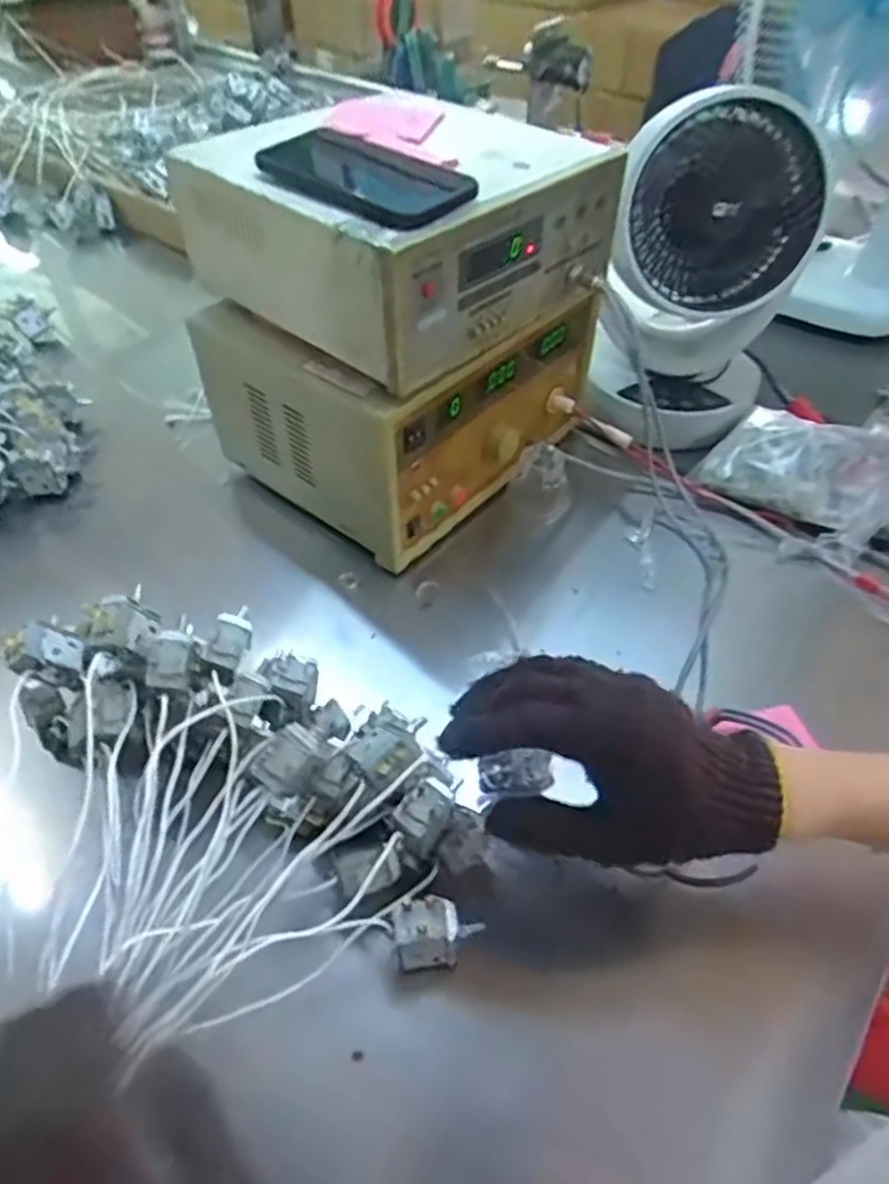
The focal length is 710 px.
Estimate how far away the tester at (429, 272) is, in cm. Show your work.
Opposite edges: (168, 166), (605, 270)
Physical size: about 37.9 cm
Apparent size = sqrt((605 - 168)^2 + (270 - 166)^2) = 449 px
Depth = focal length * physical size / apparent size = 710 * 37.9 / 449 = 59.9 cm
